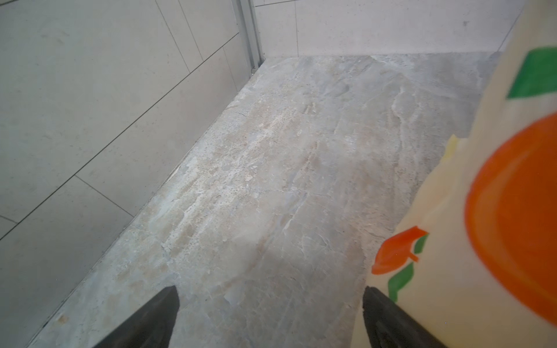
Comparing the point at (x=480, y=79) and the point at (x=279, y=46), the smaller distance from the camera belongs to the point at (x=480, y=79).
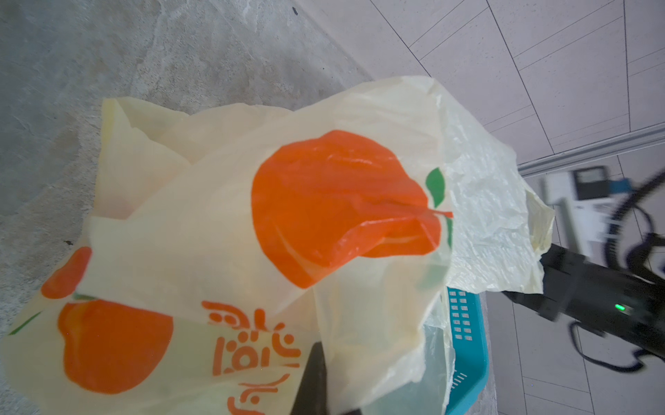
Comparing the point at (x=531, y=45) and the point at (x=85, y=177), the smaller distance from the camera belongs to the point at (x=85, y=177).
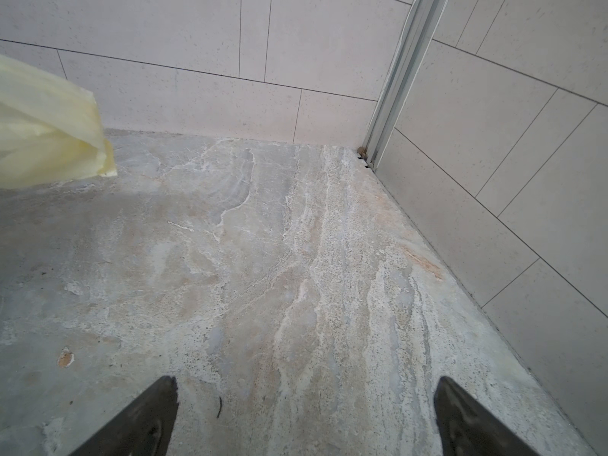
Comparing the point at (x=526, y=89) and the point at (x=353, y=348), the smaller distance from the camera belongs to the point at (x=353, y=348).
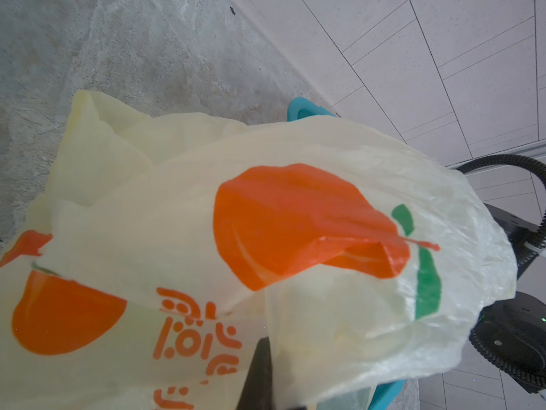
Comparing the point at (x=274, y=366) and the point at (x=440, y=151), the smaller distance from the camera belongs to the point at (x=274, y=366).
